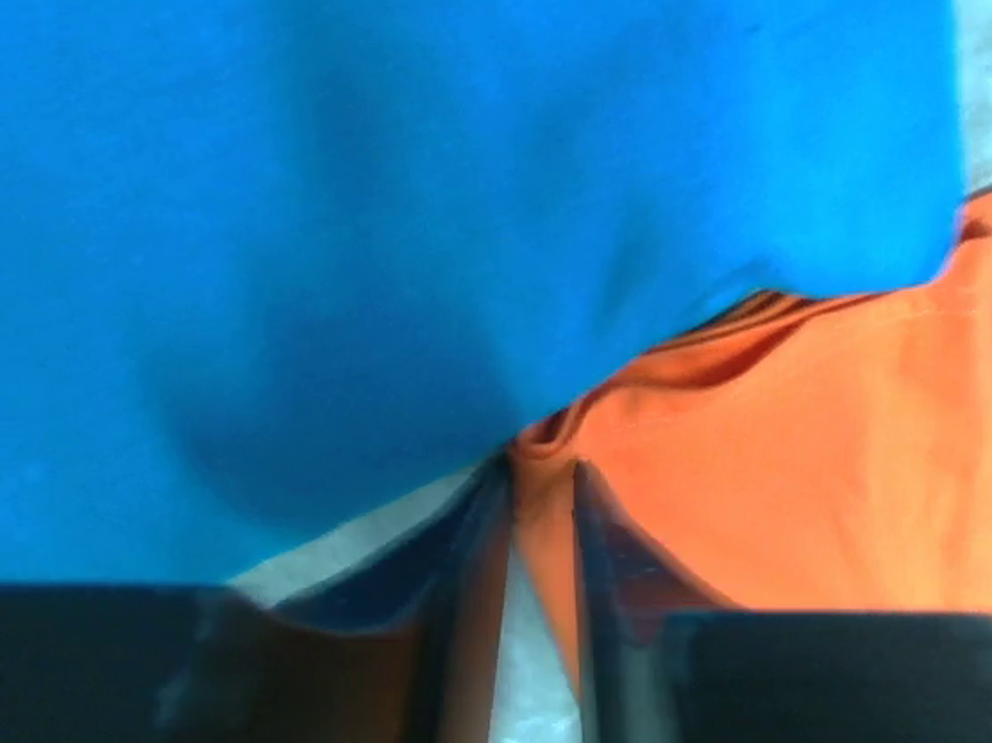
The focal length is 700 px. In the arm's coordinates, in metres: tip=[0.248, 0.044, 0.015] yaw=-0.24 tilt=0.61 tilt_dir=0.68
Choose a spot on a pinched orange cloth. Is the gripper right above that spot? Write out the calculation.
Pinched orange cloth: at (926, 449)
Where the gripper would land: (539, 471)
Error right in the image ≈ 0.119 m
Error up in the image ≈ -0.018 m, after correcting for the viewing angle (in raw pixels, the point is above the landing spot)
Image right, in the arm's axes = (cos(yaw), sin(yaw)) = (cos(-0.24), sin(-0.24)) = (0.971, -0.238)
Image up, in the arm's axes = (-sin(yaw), cos(yaw)) = (0.238, 0.971)
Move = error right × image right + error up × image up = 0.119 × (0.971, -0.238) + (-0.018) × (0.238, 0.971) = (0.111, -0.046) m
New position = tip + move = (0.248, 0.044) + (0.111, -0.046) = (0.359, -0.002) m
Length of the move = √(0.111² + (-0.046)²) = 0.120 m
Lined up (within 0.02 m)? 0.120 ≥ 0.02, so no
